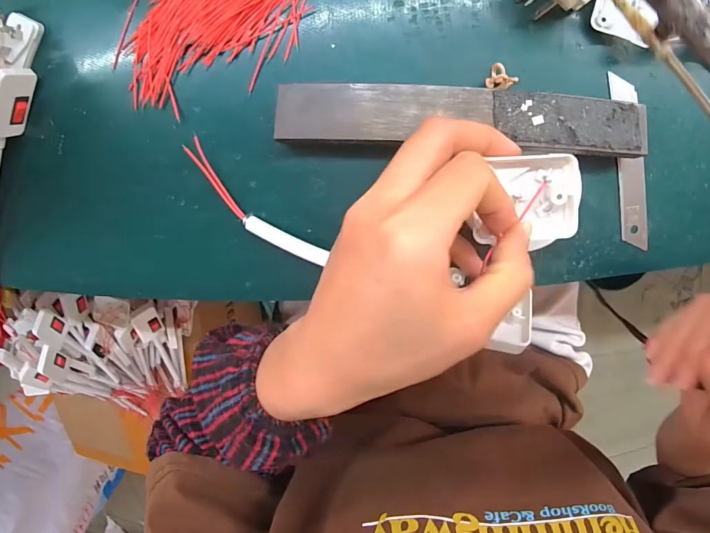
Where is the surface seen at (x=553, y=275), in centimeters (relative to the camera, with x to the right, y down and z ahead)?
(10.8, 0.7, 21.6)

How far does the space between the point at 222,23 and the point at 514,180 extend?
178 mm

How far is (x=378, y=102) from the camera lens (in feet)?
0.617

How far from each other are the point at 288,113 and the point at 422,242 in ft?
0.338

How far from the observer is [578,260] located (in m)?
0.212

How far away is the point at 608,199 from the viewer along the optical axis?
0.663 ft

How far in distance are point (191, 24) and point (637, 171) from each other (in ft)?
0.882

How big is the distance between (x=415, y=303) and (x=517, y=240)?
0.053m

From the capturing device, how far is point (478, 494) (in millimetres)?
239

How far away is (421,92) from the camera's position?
0.186 meters

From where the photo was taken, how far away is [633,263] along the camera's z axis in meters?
0.209

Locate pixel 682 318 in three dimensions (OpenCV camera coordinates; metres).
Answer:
(0.144, 0.029, 0.150)

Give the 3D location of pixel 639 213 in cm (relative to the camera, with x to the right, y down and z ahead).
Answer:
(15.9, -2.7, 20.0)

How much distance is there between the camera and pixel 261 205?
22.7 cm

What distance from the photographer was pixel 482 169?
0.486 feet

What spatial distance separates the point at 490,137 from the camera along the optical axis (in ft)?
0.553
